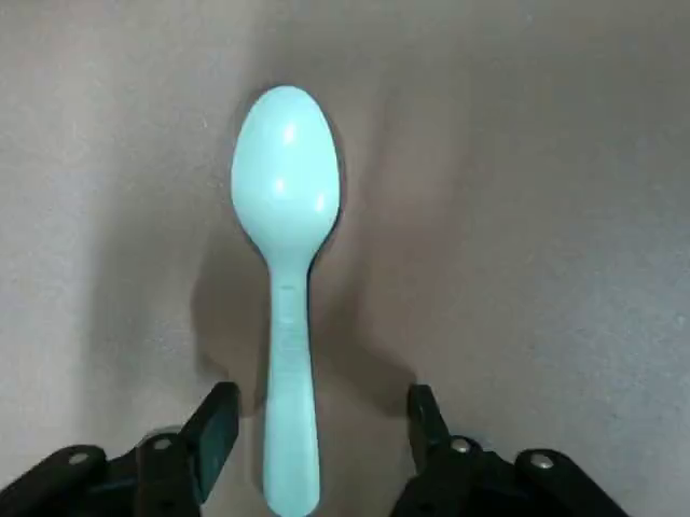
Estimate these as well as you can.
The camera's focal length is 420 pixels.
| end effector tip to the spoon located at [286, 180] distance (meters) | 0.08 |
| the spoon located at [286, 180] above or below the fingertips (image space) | above |
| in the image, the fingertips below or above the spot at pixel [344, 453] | above |
